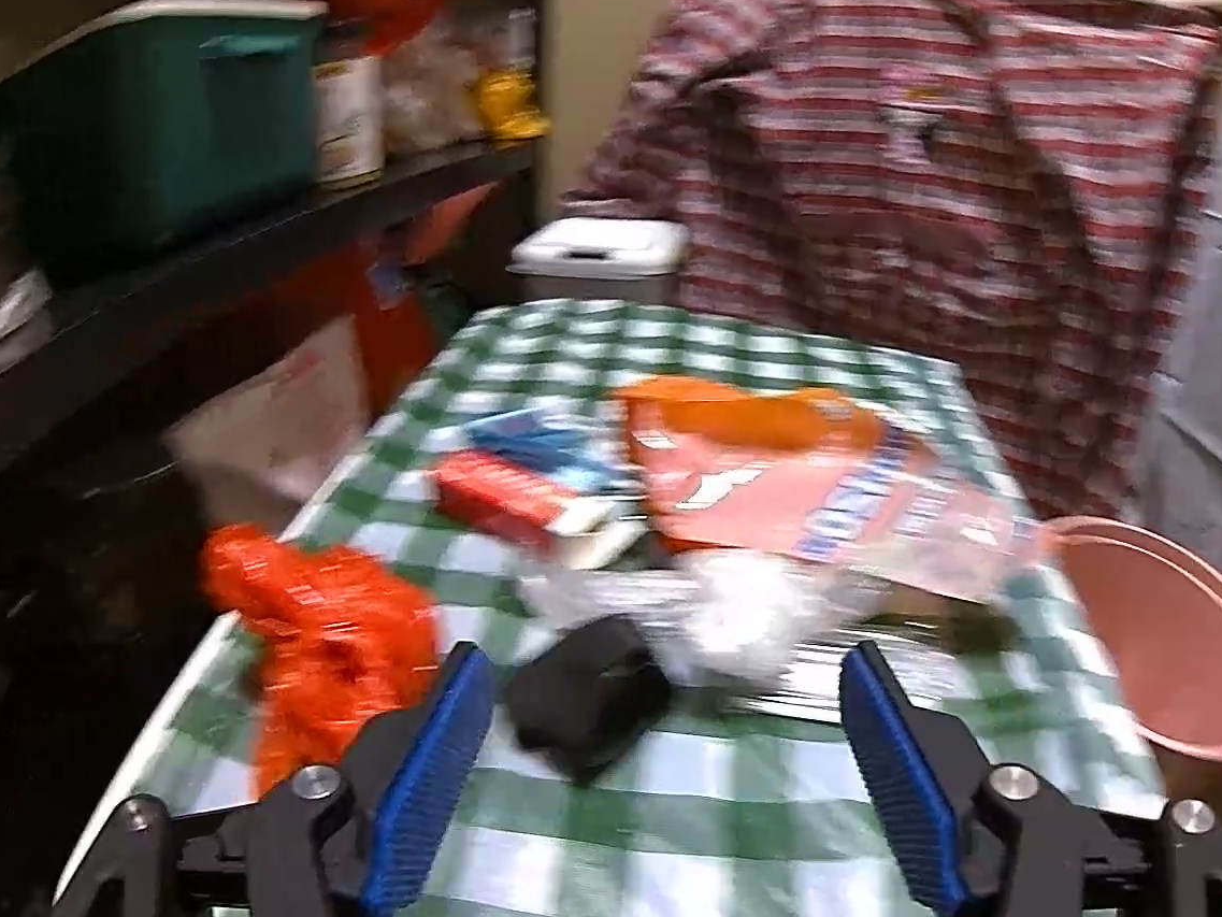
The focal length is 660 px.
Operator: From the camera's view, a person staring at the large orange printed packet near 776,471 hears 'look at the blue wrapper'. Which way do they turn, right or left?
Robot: left
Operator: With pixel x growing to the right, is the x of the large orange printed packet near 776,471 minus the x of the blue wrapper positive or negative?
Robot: positive
